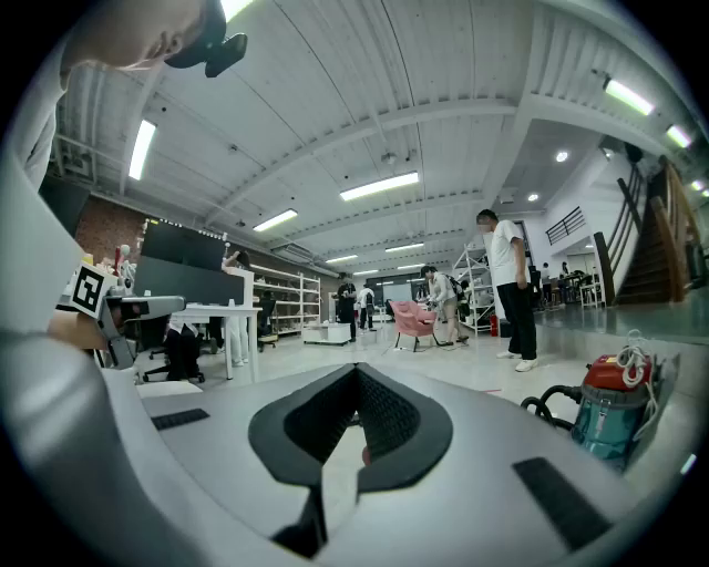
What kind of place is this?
A large indoor workshop or open office

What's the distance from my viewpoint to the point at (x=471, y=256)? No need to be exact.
~3.6 m

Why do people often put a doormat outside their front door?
It lets people wipe dirt and water off their shoes before they come inside.

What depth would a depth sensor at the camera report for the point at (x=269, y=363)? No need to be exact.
~2.1 m

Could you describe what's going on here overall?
This is a wide fisheye view of a bright, white-ceilinged room where several people are standing or working. There are desks and shelves on the left, a pink chair near the middle, and a vacuum cleaner with a red top on the right near a wooden staircase. A dark gripper is in the foreground, and part of a person wearing a dark cap is at the upper left.

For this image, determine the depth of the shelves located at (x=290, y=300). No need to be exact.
~5.1 m

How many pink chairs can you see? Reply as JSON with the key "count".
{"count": 1}

